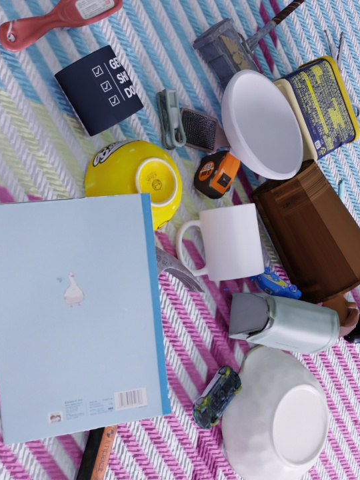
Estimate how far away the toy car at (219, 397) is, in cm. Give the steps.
Edges: (236, 371), (198, 426)
Actual size ≈ 8.7 cm
Size in pixels = √((236 − 198)² + (426 − 371)²) = 67 px
Focal length ≈ 610 px
Depth = focal length × actual size / size in pixels = 610 × 8.7 / 67 = 79.2 cm
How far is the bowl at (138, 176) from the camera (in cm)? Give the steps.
Edges: (92, 157), (181, 200)
Actual size ≈ 11.7 cm
Size in pixels = √((181 − 92)² + (200 − 157)²) = 99 px
Depth = focal length × actual size / size in pixels = 610 × 11.7 / 99 = 72.1 cm
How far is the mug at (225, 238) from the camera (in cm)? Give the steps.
Edges: (175, 250), (260, 237)
Actual size ≈ 11.1 cm
Size in pixels = √((260 − 175)² + (250 − 237)²) = 86 px
Depth = focal length × actual size / size in pixels = 610 × 11.1 / 86 = 78.7 cm
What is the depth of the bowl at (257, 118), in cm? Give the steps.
Edges: (244, 69), (278, 180)
Actual size ≈ 15.1 cm
Size in pixels = √((278 − 244)² + (180 − 69)²) = 116 px
Depth = focal length × actual size / size in pixels = 610 × 15.1 / 116 = 79.4 cm
